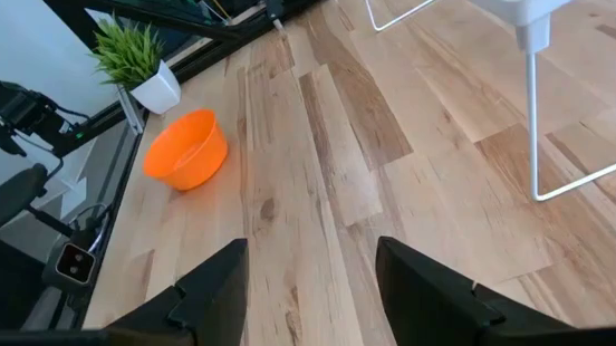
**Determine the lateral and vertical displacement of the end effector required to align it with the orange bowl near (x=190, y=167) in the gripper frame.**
left 12.5 centimeters; down 7.5 centimeters

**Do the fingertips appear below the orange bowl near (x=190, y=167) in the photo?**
yes

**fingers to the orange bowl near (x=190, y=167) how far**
approx 36.2 centimeters

